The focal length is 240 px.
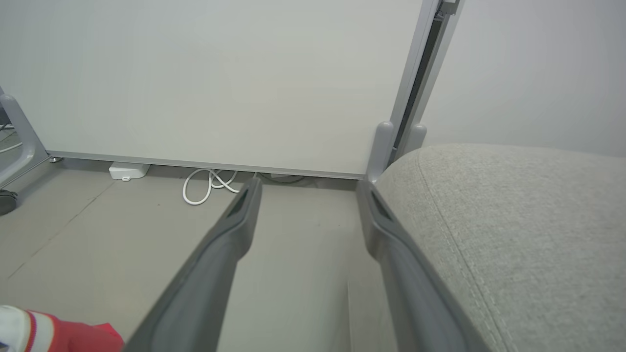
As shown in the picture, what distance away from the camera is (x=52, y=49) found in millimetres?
481

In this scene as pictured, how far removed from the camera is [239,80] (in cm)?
51.4

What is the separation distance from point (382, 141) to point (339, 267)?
311 millimetres

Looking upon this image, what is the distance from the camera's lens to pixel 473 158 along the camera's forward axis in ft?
0.81

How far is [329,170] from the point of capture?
64.9cm

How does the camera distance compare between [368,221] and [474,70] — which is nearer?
[368,221]

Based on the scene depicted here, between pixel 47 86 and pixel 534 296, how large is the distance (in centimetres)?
89.8

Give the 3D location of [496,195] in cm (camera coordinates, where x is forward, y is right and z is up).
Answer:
(19.5, 15.4, -1.7)

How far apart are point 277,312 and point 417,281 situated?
44.2 centimetres

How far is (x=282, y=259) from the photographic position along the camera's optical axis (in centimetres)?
52.1

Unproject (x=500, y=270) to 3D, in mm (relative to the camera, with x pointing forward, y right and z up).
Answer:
(146, 118, -60)

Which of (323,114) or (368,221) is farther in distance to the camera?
(323,114)

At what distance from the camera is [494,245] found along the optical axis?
159mm

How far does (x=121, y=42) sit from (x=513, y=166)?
2.261 ft

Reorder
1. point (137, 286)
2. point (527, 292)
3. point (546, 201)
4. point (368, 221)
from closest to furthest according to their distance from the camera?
1. point (368, 221)
2. point (527, 292)
3. point (546, 201)
4. point (137, 286)

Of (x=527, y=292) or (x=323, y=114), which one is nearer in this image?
(x=527, y=292)

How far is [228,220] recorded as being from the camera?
0.269 ft

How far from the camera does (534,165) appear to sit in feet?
0.74

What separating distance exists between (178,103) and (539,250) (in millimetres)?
645

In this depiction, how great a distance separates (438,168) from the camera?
0.802 feet

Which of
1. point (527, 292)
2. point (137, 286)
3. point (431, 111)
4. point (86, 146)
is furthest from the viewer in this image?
point (86, 146)

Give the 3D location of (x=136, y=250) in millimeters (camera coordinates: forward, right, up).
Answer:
(511, -382, -164)

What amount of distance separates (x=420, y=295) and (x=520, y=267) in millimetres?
133
